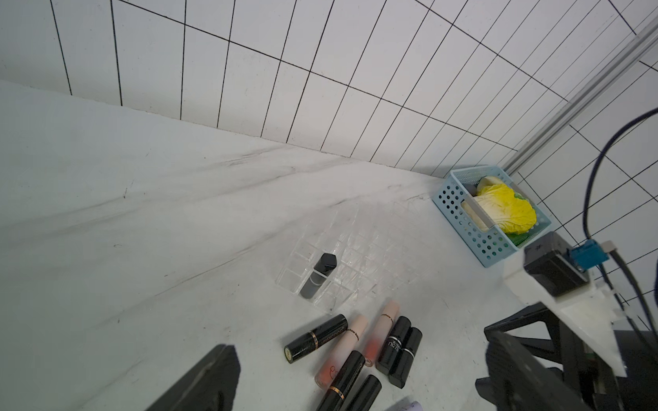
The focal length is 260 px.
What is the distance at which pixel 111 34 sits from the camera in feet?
1.227

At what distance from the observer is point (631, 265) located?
1.750 ft

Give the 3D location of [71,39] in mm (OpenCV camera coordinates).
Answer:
(-334, -203, 370)

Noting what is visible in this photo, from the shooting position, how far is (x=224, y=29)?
0.394m

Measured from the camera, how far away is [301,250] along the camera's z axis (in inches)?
15.21

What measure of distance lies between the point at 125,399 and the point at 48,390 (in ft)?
0.168

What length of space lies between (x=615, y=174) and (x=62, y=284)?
3.172 feet

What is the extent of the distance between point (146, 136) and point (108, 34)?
127 millimetres

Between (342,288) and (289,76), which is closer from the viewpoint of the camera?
(342,288)

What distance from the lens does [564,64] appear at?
0.553m

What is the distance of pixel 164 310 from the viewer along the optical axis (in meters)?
0.278

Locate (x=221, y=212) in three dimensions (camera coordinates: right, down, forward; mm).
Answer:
(-144, 9, 372)

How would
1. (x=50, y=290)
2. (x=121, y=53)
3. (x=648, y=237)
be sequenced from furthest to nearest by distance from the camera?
(x=648, y=237) > (x=121, y=53) > (x=50, y=290)

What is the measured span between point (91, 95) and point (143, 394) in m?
0.406

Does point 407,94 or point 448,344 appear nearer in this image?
point 448,344

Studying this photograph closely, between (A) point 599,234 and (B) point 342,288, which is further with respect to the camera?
(A) point 599,234

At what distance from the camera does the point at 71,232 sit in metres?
0.289

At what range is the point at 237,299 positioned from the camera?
12.28 inches

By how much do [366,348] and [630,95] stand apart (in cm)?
78.9

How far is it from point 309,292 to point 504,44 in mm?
563

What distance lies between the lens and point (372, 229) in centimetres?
47.6

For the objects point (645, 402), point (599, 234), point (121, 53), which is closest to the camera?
point (645, 402)

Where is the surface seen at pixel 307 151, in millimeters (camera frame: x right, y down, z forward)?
(-40, -102, 539)
